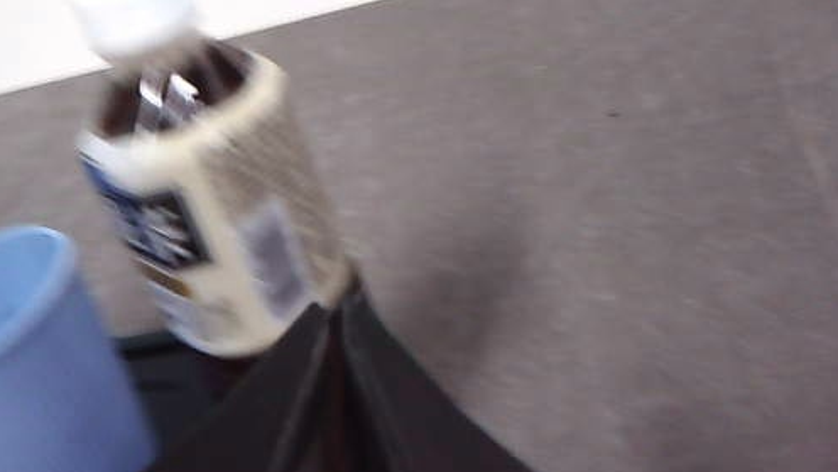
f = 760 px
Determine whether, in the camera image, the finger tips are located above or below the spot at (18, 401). Above.
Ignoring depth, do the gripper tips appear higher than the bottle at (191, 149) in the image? No.
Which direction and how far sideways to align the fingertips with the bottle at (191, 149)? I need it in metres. Left by 0.038 m.
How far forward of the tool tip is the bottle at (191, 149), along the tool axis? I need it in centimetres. 8.6 cm.
